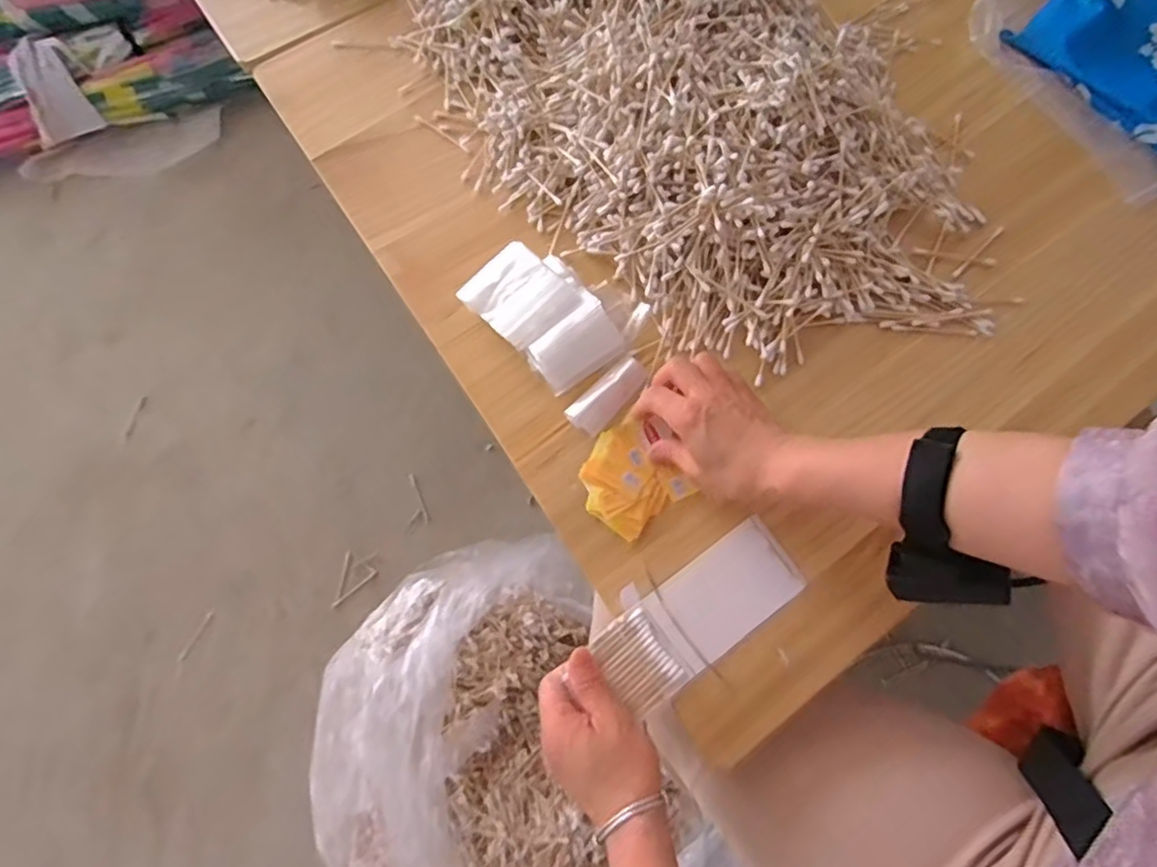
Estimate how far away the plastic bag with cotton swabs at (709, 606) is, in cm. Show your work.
Opposite edges: (608, 683), (780, 548)
True size ≈ 15.3 cm
Apparent size = sqrt((780 - 608)^2 + (683 - 548)^2) = 219 px
Focal length ≈ 660 px
Distance = focal length * true size / apparent size = 660 * 15.3 / 219 = 46.1 cm
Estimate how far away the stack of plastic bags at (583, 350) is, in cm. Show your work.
Opposite edges: (541, 375), (612, 318)
True size ≈ 7.2 cm
Apparent size = sqrt((612 - 541)^2 + (375 - 318)^2) = 91 px
Distance = focal length * true size / apparent size = 660 * 7.2 / 91 = 52.2 cm
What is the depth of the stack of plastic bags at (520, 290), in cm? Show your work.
Opposite edges: (489, 326), (559, 259)
True size ≈ 7.8 cm
Apparent size = sqrt((559 - 489)^2 + (326 - 259)^2) = 97 px
Distance = focal length * true size / apparent size = 660 * 7.8 / 97 = 53.1 cm
